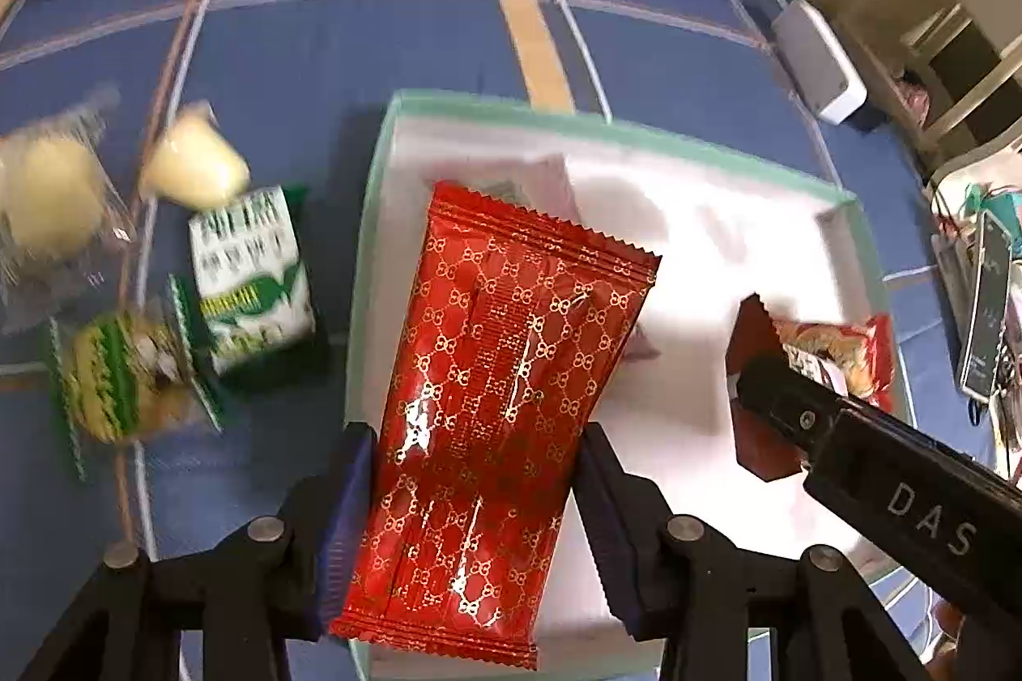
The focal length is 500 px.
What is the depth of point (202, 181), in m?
0.176
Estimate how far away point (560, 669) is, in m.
0.144
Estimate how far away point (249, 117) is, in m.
0.215
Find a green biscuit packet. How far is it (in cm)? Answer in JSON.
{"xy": [253, 283], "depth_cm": 16.5}
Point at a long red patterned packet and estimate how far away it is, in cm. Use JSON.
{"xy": [522, 304], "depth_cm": 11.4}
